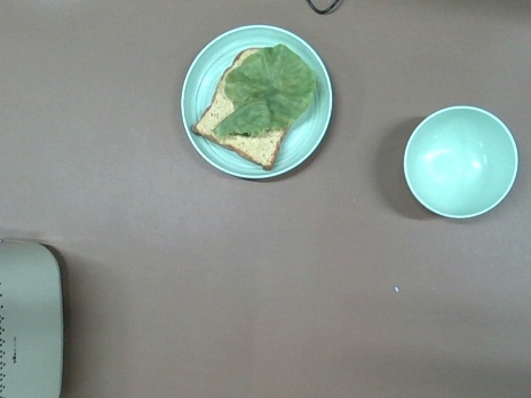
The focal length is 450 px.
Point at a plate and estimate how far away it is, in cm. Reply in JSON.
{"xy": [307, 133], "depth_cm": 59.2}
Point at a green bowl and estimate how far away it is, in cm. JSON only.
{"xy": [461, 159], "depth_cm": 57.9}
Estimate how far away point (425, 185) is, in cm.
58.2
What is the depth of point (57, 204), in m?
0.637
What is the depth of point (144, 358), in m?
0.638
